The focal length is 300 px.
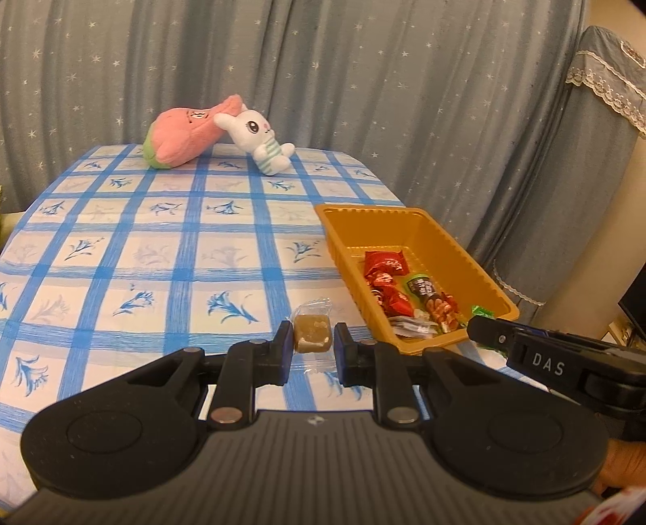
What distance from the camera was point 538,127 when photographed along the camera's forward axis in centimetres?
97.2

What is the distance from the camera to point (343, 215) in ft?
1.502

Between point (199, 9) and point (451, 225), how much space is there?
4.084ft

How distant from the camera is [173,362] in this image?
0.083 m

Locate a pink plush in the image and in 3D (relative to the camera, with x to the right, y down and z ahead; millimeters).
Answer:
[181,135], at (-270, -243, 535)

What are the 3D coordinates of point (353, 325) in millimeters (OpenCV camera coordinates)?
(46, 83, 355)

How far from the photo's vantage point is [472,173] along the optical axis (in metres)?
1.086

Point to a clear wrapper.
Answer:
(311, 332)

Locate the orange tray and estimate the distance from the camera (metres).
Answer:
(440, 242), 0.459 metres

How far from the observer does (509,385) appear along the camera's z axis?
63 millimetres

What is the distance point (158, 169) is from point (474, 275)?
2.119ft

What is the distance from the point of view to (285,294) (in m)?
0.377

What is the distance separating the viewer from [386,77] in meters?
0.811

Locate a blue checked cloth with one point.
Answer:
(169, 258)

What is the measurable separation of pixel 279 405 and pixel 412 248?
36.1cm

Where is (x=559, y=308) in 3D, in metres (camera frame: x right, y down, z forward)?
(1.279, 0.275, 1.181)

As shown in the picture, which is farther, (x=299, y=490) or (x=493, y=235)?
(x=493, y=235)

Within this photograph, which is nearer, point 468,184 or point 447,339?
point 447,339

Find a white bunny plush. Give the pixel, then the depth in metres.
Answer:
(258, 139), 0.583 metres

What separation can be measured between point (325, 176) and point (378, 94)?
0.404 meters

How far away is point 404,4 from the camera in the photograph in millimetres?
652
